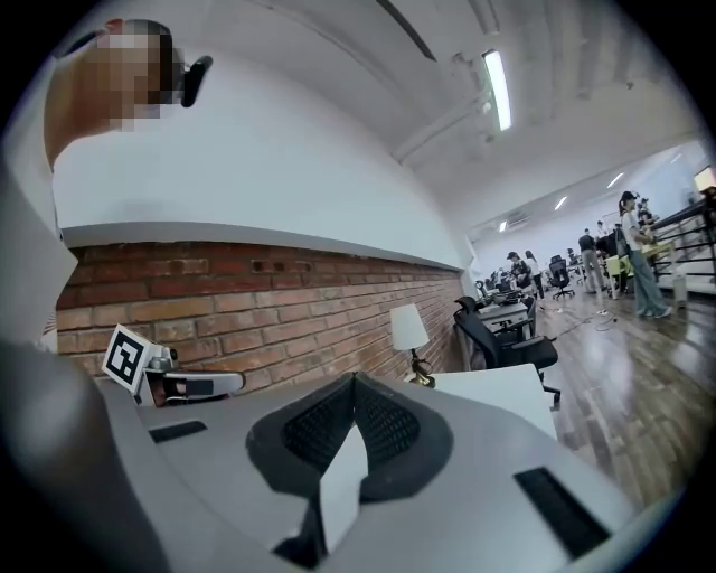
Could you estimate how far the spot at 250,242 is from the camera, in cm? 45.9cm from the camera.
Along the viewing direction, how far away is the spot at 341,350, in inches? Roughly 25.4in.
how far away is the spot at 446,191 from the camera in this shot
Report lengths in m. Its depth is about 2.617m.
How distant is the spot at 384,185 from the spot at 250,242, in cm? I get 104.0cm.
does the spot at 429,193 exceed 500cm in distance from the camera No.
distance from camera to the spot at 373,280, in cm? Depth: 92.0cm.
